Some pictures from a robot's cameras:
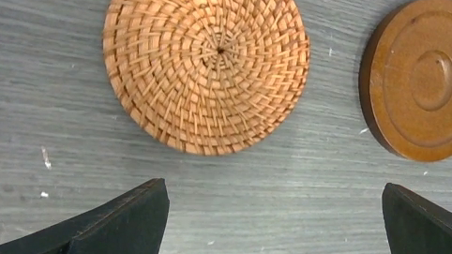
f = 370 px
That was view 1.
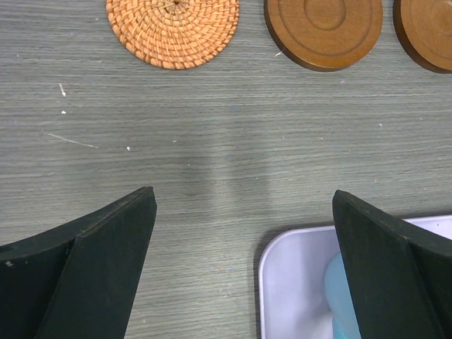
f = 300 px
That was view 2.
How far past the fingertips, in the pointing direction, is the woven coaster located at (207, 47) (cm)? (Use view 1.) 8 centimetres
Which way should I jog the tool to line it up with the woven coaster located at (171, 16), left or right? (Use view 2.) left
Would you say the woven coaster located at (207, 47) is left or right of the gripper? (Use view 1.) left
